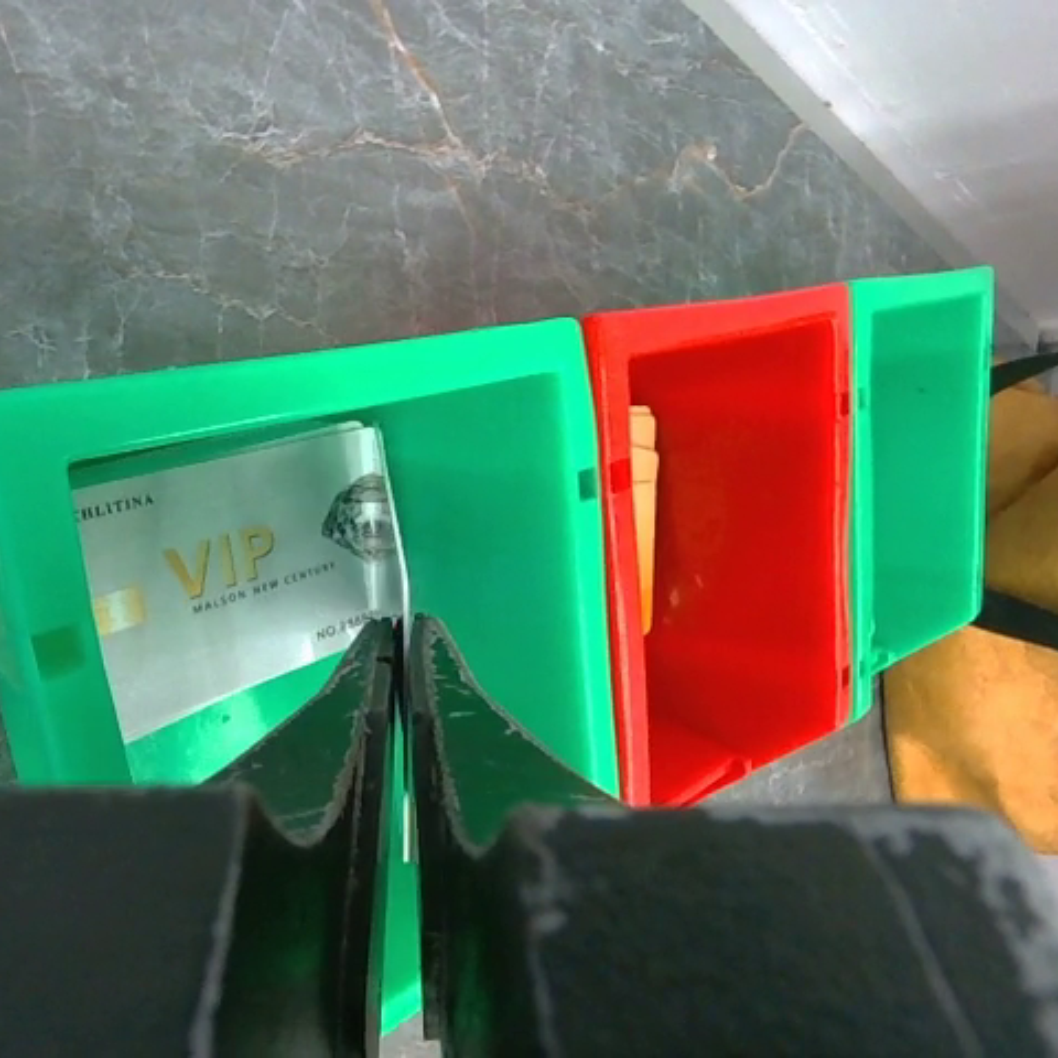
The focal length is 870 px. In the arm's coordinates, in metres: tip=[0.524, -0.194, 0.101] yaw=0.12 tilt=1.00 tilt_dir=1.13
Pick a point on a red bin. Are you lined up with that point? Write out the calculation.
Red bin: pixel (735, 682)
Where the gripper would land if lowered vertically: (225, 602)
Offset right in the image ≈ 0.186 m
Offset up in the image ≈ -0.045 m
Image right, in the arm's axes = (cos(yaw), sin(yaw)) = (cos(0.12), sin(0.12)) = (0.993, 0.120)
Image up, in the arm's axes = (-sin(yaw), cos(yaw)) = (-0.120, 0.993)
Move = offset right · image right + offset up · image up = 0.186 · (0.993, 0.120) + (-0.045) · (-0.120, 0.993) = (0.190, -0.022) m
Goal = tip + move = (0.524, -0.194) + (0.190, -0.022) = (0.714, -0.216) m
Distance to move = √(0.190² + (-0.022)²) = 0.191 m
Lined up (within 0.02 m)? 0.191 ≥ 0.02, so no
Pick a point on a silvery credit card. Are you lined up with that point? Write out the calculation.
Silvery credit card: pixel (239, 567)
Where the gripper would land if lowered vertically: (225, 602)
Offset right in the image ≈ 0.004 m
Offset up in the image ≈ 0.008 m
Image right, in the arm's axes = (cos(yaw), sin(yaw)) = (cos(0.12), sin(0.12)) = (0.993, 0.120)
Image up, in the arm's axes = (-sin(yaw), cos(yaw)) = (-0.120, 0.993)
Move = offset right · image right + offset up · image up = 0.004 · (0.993, 0.120) + 0.008 · (-0.120, 0.993) = (0.003, 0.008) m
Goal = tip + move = (0.524, -0.194) + (0.003, 0.008) = (0.527, -0.186) m
Distance to move = √(0.003² + 0.008²) = 0.009 m
Lined up (within 0.02 m)? 0.009 < 0.02, so yes
